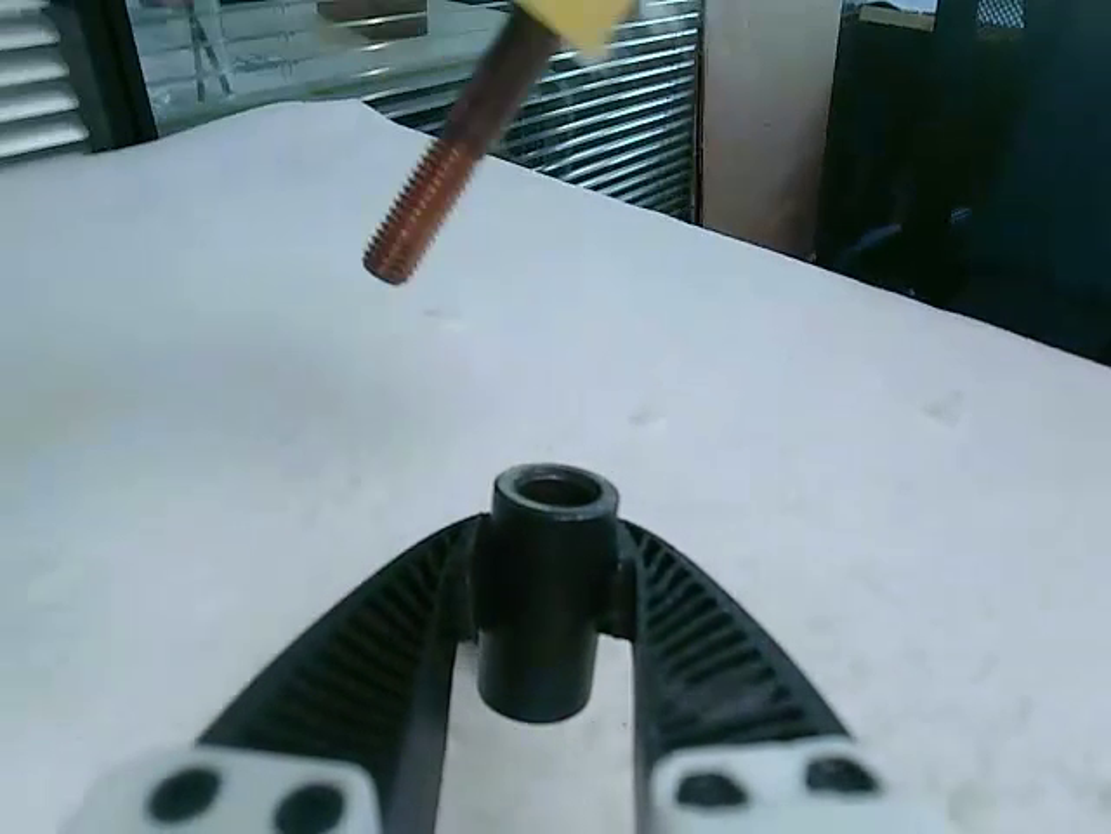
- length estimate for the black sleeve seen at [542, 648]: 0.04 m
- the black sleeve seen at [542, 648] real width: 0.02 m
